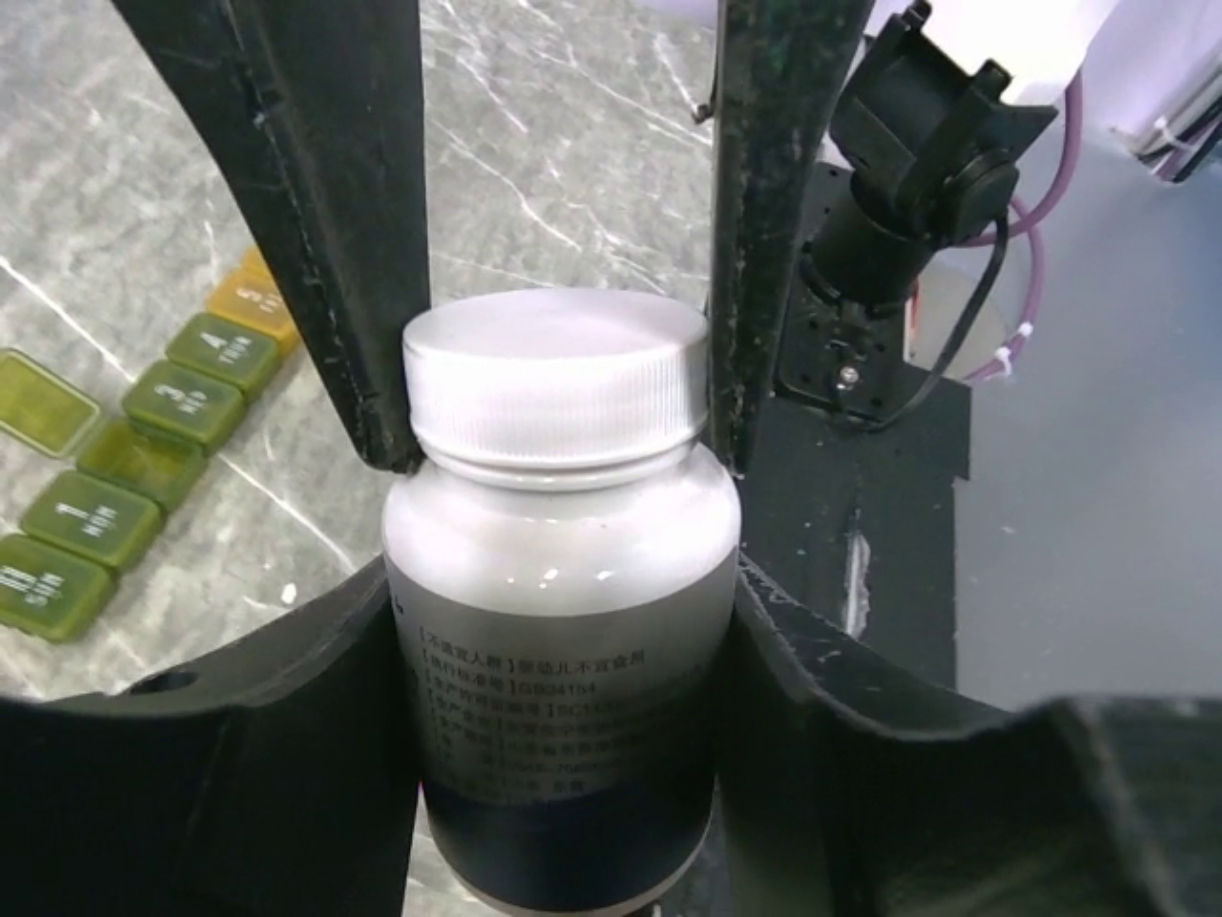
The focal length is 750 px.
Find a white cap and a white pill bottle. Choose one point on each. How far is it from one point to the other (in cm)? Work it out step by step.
White cap: pixel (545, 381), depth: about 8.2 cm
White pill bottle: pixel (562, 535), depth: about 8.7 cm
Difference across the image: about 1.7 cm
Depth difference = 8.7 - 8.2 = 0.5 cm
Straight-line distance = sqrt(difference across the image^2 + depth difference^2) = sqrt(1.7^2 + 0.5^2) = 1.8 cm
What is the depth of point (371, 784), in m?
0.10
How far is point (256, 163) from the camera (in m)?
0.07
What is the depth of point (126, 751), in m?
0.05
